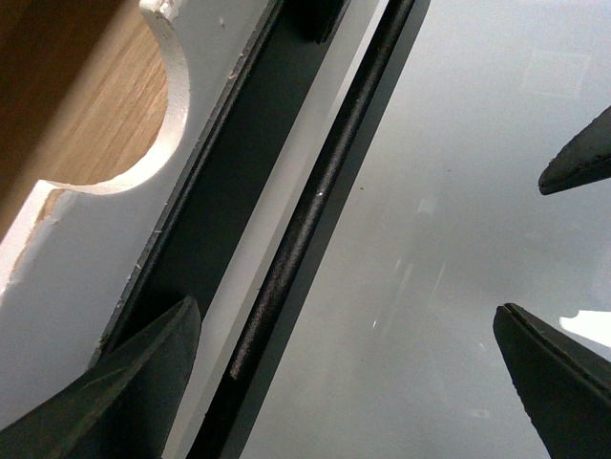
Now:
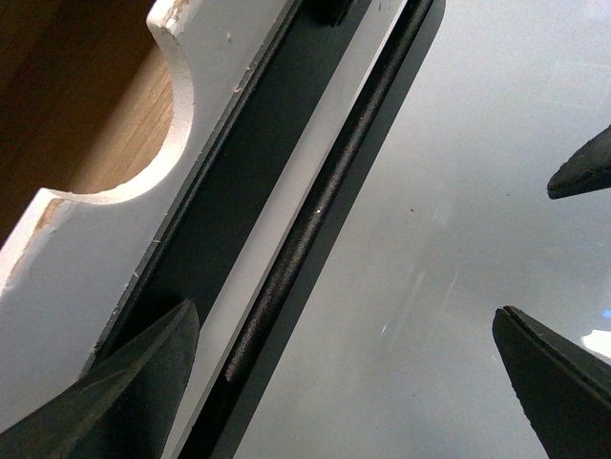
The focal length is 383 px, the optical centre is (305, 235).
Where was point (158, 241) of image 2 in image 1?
moved
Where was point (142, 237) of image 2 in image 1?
moved
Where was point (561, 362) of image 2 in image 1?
on the gripper
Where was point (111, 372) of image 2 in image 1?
on the gripper
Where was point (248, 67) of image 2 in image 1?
moved
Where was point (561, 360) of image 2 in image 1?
on the gripper
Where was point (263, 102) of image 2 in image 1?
moved
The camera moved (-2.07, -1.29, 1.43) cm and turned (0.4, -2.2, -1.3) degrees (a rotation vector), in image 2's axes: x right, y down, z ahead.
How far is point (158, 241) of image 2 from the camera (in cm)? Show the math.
Match in image 1: it moved, so can't triangulate
Depth by eye ~ 8.9 cm
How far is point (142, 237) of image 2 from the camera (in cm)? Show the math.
Match in image 1: it moved, so can't triangulate
Depth by eye ~ 8.6 cm
